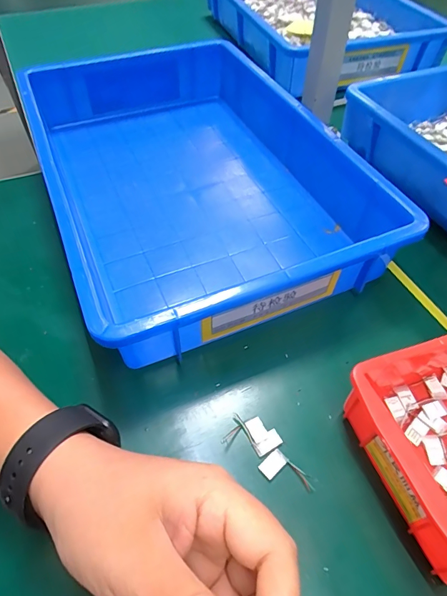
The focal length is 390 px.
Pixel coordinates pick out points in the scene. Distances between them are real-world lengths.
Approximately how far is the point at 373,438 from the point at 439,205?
10.28 inches

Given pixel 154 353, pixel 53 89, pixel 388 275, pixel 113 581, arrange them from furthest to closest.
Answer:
pixel 53 89
pixel 388 275
pixel 154 353
pixel 113 581

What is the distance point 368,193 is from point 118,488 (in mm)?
316

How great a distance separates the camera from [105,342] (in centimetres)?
25.4

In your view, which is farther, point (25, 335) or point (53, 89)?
point (53, 89)

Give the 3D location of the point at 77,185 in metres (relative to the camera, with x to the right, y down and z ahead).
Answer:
(-0.166, -0.128, 0.440)

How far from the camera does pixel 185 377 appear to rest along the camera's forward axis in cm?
33.1

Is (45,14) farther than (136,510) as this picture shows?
Yes

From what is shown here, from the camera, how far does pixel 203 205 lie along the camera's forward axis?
1.440 ft

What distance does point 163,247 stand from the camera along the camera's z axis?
40.2 centimetres

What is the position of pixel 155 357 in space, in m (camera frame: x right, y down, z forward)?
(-0.055, 0.048, 0.312)

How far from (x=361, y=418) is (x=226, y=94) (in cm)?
48.5

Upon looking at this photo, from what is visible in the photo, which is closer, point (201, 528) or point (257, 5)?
point (201, 528)

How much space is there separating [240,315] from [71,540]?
19.1 cm

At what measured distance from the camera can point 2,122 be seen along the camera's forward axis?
1.617 metres

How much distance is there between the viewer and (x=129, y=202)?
43.7 cm

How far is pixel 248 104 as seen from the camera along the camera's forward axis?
528mm

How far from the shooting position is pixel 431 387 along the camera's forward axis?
0.302 metres

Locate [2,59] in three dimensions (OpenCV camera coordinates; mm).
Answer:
(-438, -474, 767)

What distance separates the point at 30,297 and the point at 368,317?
0.312 m

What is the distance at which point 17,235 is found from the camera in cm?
40.8

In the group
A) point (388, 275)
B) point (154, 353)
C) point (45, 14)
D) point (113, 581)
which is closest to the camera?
point (113, 581)

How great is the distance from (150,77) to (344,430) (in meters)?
0.497
